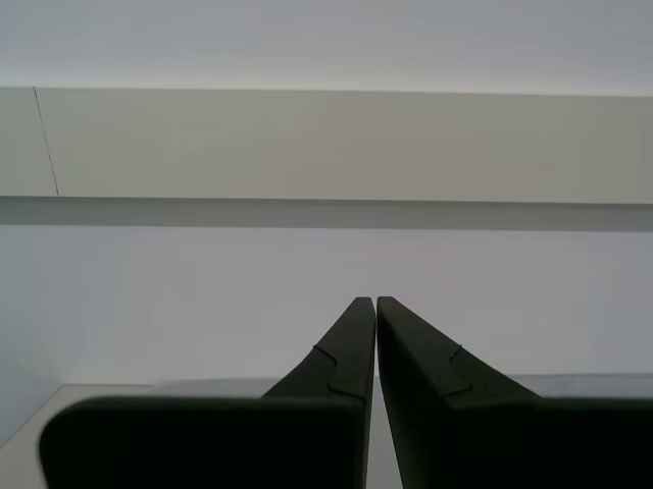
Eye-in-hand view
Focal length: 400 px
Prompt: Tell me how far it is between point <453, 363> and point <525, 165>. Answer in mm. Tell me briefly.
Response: Around 443 millimeters, point to point.

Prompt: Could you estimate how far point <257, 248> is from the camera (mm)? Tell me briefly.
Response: Looks like 524 millimeters.

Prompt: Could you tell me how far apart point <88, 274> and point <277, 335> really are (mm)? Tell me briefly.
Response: They're about 266 millimeters apart.

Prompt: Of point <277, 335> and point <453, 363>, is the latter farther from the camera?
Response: No.

